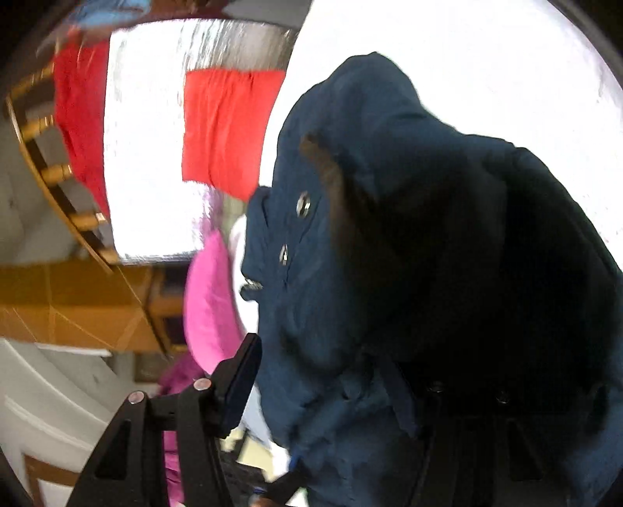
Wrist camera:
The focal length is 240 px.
Question: how about point 157,343, is it farther than 2100mm from the camera
Answer: no

Question: what depth is the silver panel @ 152,156 at
Answer: about 615mm

Question: Kindly provide the distance between the silver panel @ 152,156 and point 247,474.
Answer: about 936mm

